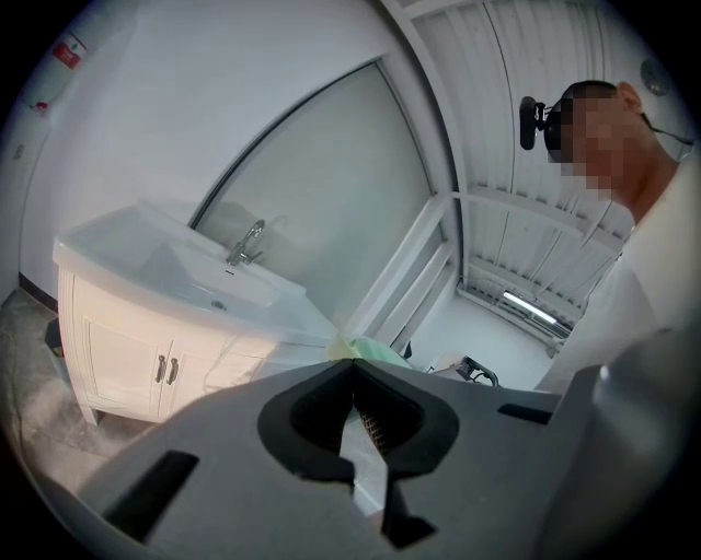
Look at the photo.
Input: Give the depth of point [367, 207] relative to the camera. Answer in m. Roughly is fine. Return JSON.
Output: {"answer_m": 1.28}
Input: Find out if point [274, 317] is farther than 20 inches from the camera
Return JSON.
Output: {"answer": true}
